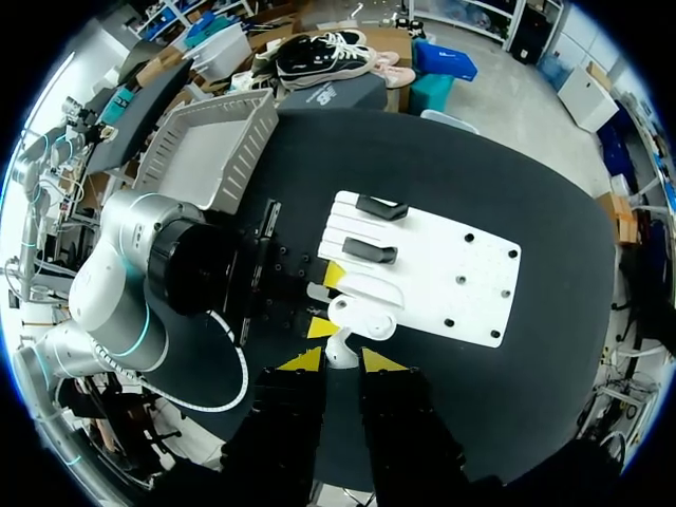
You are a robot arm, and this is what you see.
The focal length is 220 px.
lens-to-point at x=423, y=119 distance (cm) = 31.8
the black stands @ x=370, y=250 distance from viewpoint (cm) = 27.5
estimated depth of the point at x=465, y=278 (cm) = 26.6
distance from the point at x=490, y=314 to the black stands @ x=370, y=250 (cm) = 19.9
